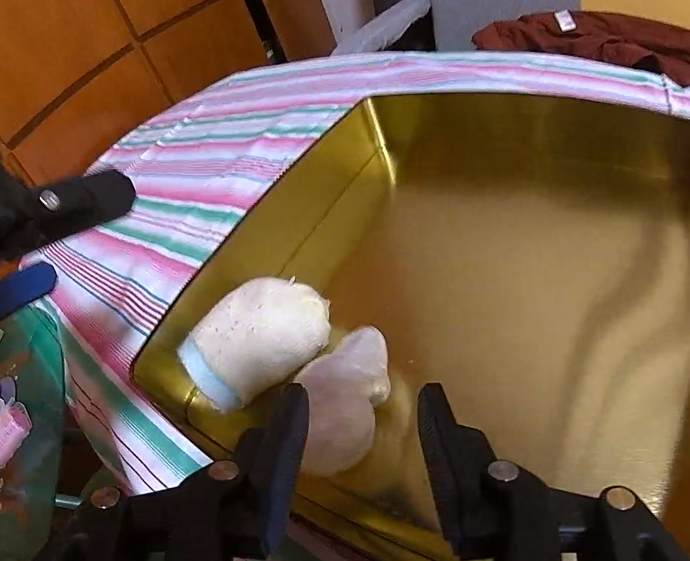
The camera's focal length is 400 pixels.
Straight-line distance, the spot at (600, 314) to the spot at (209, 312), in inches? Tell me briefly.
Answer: The distance is about 8.1 inches.
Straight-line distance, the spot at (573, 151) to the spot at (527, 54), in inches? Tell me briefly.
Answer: The distance is about 9.3 inches.
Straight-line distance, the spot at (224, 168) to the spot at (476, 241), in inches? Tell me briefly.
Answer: The distance is about 11.7 inches.
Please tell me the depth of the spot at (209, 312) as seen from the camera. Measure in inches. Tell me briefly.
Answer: It's 8.0 inches away.
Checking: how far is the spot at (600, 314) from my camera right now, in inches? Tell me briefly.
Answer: The depth is 7.0 inches.
